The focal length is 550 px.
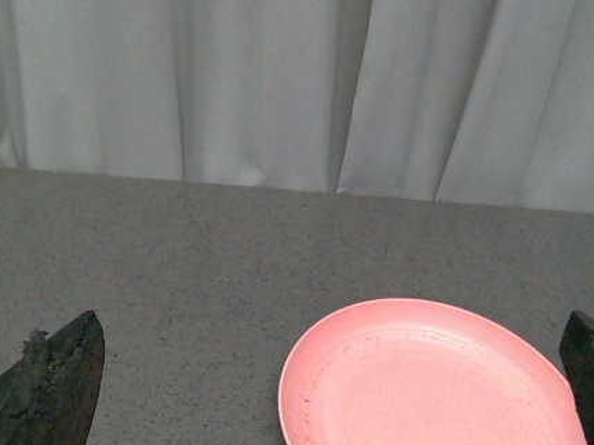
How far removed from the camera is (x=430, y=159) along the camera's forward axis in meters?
0.696

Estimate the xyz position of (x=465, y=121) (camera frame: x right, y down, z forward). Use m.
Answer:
(0.195, -0.117, 0.649)

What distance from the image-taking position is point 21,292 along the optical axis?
516 millimetres

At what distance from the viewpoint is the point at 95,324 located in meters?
0.095

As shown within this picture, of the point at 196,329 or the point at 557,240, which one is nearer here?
the point at 196,329

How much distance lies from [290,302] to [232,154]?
247mm

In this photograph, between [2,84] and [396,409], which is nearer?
[396,409]

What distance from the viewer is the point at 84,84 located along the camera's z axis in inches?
25.69

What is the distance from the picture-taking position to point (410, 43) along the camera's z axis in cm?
60.6

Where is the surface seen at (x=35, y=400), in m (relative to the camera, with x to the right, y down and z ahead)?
(-0.036, 0.024, 0.073)

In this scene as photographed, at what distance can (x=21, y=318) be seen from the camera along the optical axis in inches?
19.10

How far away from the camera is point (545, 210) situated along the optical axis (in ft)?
2.396

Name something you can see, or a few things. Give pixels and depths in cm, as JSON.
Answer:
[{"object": "plate", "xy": [430, 422], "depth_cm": 41.7}]

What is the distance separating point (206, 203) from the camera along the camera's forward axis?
2.222 feet

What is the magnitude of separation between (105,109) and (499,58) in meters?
0.461

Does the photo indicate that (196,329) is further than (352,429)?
Yes

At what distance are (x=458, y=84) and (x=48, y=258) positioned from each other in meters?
0.493

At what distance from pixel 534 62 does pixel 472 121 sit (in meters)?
0.089
